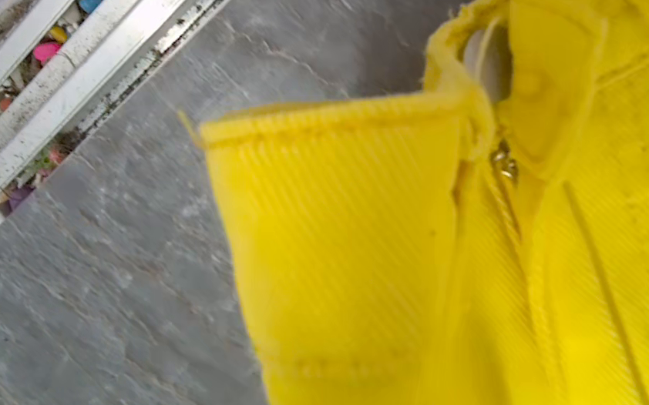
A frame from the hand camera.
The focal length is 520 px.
Estimate how far from the lens the surface at (613, 215) is. Give it in mm. No need to be exact. Write numbers in words.
Answer: one hundred twenty-two millimetres
The surface at (401, 12) — depth? Give it in mm. No need to be exact. Write numbers in words.
Answer: one hundred thirty-two millimetres
What's the z-distance of the surface at (38, 364) from the camera? Give it in mm. No need to be exact. Write numbers in words.
Answer: two hundred eight millimetres
need distance the surface at (401, 12) to the surface at (597, 89)
Give it in mm. No need to be exact. Write numbers in words.
Answer: fifty-one millimetres
please estimate depth for the surface at (529, 17)
Give it in mm. No need to be exact. Write numbers in words.
Answer: one hundred nine millimetres
Camera distance of the surface at (265, 337)? Give it in mm. No need to be exact. Write numbers in words.
Answer: sixty-nine millimetres
How far does the surface at (597, 89) lie from the point of view of this shot? Give it in mm. No need to be exact. Write numbers in words.
Answer: one hundred sixteen millimetres
Is it more than 74 millimetres from the camera to the surface at (431, 12)?
Answer: yes
